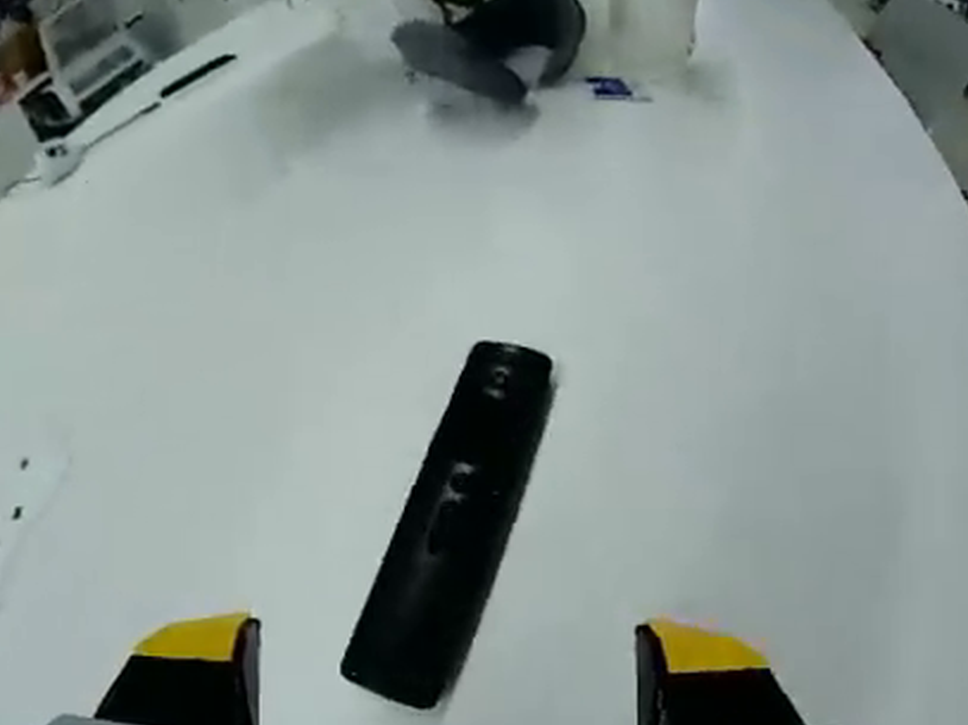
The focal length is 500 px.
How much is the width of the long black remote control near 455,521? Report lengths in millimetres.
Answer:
About 41 millimetres, judging by the image.
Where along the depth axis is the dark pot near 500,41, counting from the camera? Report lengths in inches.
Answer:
Its depth is about 14.2 inches.
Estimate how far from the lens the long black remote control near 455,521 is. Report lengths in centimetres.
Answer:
18.3 centimetres or so.
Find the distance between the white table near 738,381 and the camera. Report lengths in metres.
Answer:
Roughly 0.212 metres from the viewpoint.
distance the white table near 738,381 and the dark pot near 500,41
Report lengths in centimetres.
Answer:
They're about 33.5 centimetres apart.
